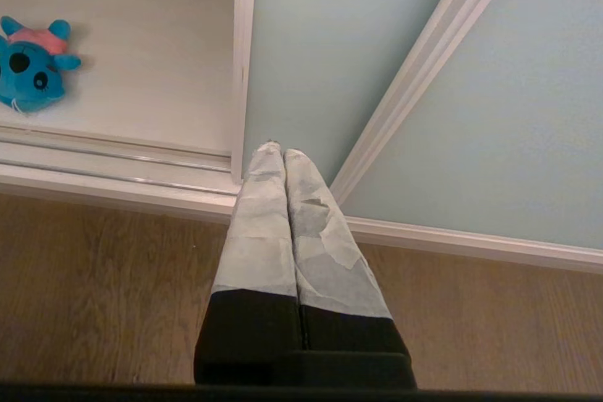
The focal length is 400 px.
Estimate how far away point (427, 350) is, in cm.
64.3
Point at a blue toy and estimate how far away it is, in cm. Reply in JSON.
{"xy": [20, 78], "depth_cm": 62.8}
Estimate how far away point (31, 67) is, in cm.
63.5
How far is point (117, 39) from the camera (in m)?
0.752
